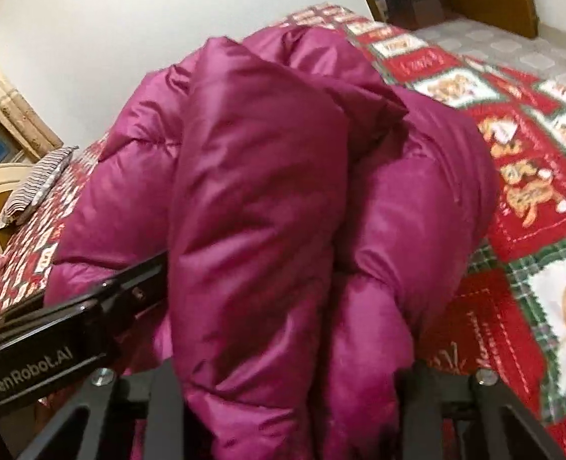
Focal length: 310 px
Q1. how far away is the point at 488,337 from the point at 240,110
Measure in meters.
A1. Straight line: 0.138 m.

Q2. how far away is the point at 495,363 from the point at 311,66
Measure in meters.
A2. Straight line: 0.144 m.

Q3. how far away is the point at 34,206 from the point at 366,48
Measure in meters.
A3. Straight line: 1.574 m.

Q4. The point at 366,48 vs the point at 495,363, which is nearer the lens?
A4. The point at 495,363, it seems.

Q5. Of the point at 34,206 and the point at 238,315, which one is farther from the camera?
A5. My answer is the point at 34,206.

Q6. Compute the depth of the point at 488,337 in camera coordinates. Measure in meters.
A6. I'd estimate 0.113 m.

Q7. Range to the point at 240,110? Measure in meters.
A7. Looks like 0.064 m.

